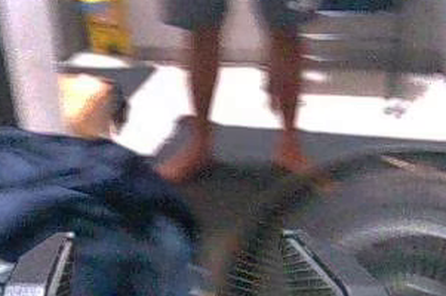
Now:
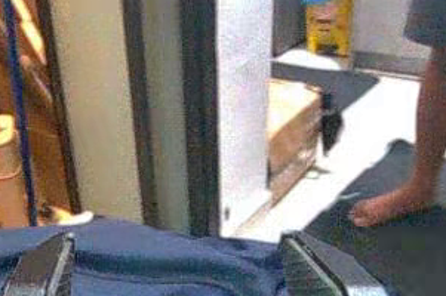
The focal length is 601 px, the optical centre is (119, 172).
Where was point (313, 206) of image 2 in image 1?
hidden
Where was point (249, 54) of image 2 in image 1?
[36, 50]
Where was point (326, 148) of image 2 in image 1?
[117, 127]
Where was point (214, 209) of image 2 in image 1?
hidden
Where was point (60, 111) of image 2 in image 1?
out of view
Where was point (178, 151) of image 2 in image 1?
out of view
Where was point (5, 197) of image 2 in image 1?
out of view
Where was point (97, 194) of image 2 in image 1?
out of view
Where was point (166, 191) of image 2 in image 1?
out of view
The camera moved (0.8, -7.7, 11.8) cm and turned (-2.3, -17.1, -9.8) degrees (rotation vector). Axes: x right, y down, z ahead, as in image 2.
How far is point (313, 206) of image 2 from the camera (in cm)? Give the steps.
Match in image 1: hidden, so can't triangulate
Depth ≈ 125.1 cm
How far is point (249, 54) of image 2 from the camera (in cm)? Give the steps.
Match in image 1: (36, 50)
Lens distortion: small
With the camera's turn undone = (36, 50) rotated by (2.3, 17.1, 9.8) degrees = (241, 26)
Shift in y = 26 - 54 = -28 px
Pixels from centre = 26 - 172 = -146 px
Depth = (focal length * move down - pixels from centre * move ahead) / shift = (601 * (-7.7) - (-146) * 11.8) / (-28) = (-4627.7 - (-1722.8)) / (-28) = -2904.9 / (-28) = 103.7 cm
